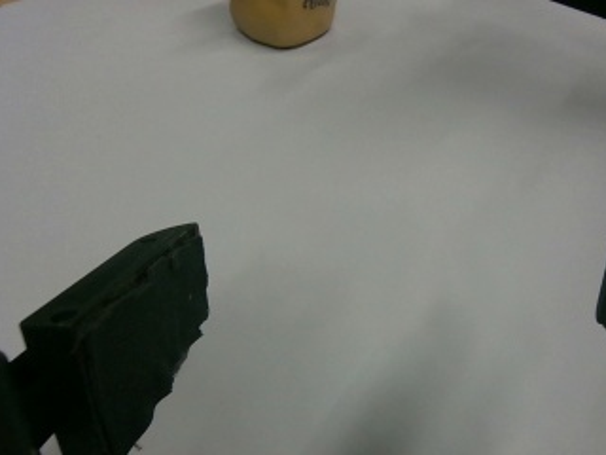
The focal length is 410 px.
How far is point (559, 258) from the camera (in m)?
0.212
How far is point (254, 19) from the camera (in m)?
0.297
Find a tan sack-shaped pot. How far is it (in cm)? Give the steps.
Pixel: (285, 23)
Edges: (235, 23), (330, 23)
Apparent size = 330 - 235 = 95 px
Actual size ~ 7.2 cm
Distance = focal length * actual size / apparent size = 410 * 7.2 / 95 = 31.1 cm
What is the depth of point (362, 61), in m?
0.317
